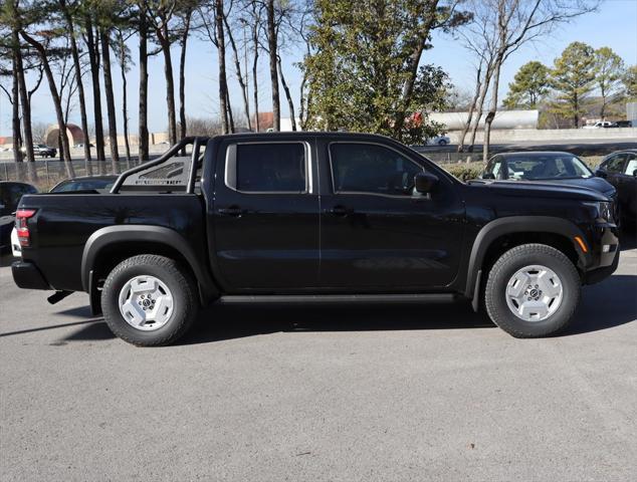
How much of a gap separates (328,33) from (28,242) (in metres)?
12.6

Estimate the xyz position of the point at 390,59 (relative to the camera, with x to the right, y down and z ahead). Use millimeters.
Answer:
(1824, -4605, 16750)

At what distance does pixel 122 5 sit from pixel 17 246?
22849 millimetres

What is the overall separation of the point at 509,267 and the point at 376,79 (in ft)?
39.7

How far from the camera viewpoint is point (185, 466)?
12.2 ft

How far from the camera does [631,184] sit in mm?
11781

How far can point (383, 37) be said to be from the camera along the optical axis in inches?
667

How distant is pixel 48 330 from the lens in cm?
674

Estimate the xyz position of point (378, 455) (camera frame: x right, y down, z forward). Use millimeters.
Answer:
(342, 1228, 3775)

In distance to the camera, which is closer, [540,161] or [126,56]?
[540,161]

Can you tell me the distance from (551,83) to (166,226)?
73.5 metres

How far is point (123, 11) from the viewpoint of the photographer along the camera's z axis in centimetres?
2747

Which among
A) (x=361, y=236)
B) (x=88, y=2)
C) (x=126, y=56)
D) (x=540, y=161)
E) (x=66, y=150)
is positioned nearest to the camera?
(x=361, y=236)

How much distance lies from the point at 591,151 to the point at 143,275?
130 ft

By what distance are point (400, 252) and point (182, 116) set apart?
36110mm

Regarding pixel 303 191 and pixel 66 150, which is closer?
pixel 303 191

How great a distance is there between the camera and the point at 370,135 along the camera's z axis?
605 centimetres

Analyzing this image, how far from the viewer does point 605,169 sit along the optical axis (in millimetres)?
13555

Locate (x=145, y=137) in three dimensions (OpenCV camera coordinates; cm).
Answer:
(-796, -478, 3030)

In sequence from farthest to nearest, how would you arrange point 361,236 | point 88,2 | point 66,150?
point 66,150, point 88,2, point 361,236

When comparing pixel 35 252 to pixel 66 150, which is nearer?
pixel 35 252

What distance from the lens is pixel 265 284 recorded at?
598cm

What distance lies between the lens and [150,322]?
598 cm
